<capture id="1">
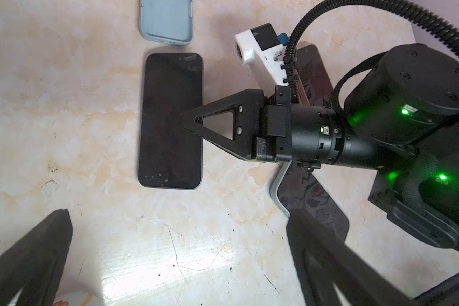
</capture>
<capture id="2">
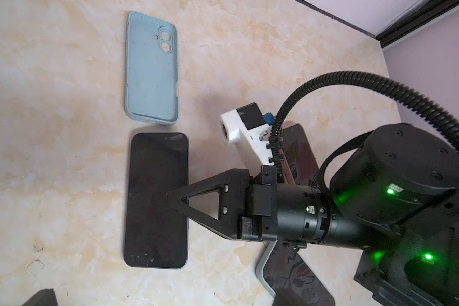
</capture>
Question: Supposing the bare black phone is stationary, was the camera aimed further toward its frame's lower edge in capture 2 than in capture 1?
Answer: no

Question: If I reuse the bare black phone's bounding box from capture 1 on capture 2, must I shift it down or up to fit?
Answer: down

